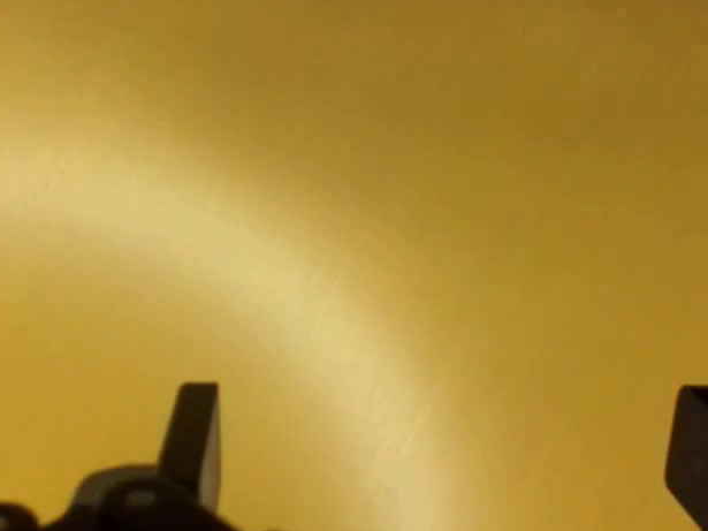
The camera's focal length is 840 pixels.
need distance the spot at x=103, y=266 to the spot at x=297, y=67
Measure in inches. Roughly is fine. 8 in.
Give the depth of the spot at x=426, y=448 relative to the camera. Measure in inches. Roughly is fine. 25 in.
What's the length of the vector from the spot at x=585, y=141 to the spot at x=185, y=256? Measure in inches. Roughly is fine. 12 in.
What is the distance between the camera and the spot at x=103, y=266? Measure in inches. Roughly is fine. 23 in.
